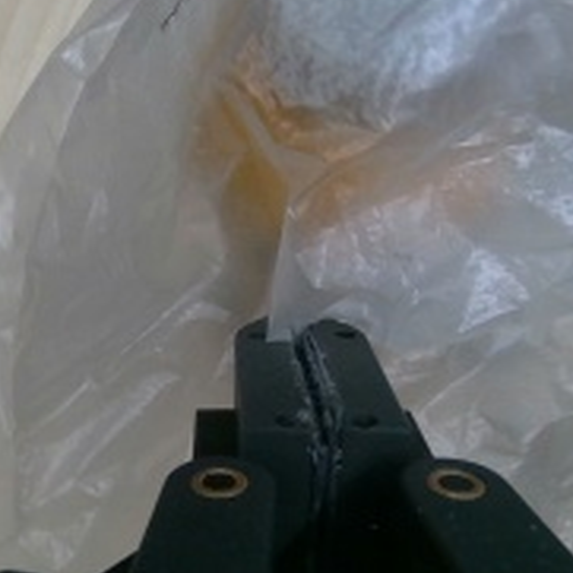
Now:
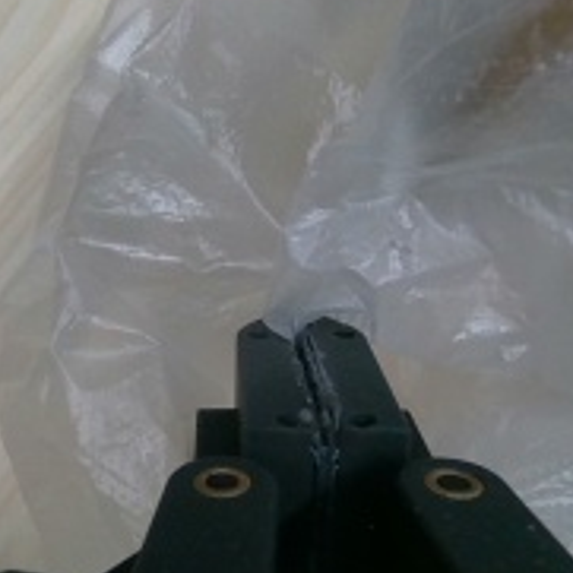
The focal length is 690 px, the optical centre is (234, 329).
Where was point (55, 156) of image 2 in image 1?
out of view
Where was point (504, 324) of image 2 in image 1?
hidden
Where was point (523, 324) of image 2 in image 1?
hidden
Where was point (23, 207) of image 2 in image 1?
out of view
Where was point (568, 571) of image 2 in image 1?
on the gripper
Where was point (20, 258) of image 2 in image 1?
out of view
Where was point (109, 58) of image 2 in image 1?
out of view
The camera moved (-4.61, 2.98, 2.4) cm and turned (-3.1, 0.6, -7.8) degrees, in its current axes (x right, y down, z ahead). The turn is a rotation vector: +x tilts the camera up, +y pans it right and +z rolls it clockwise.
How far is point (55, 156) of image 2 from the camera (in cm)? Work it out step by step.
In image 1: out of view, so can't triangulate
Depth by eye ≈ 20.7 cm
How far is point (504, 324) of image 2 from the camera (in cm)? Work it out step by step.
In image 1: hidden, so can't triangulate
Depth by eye ≈ 18.8 cm
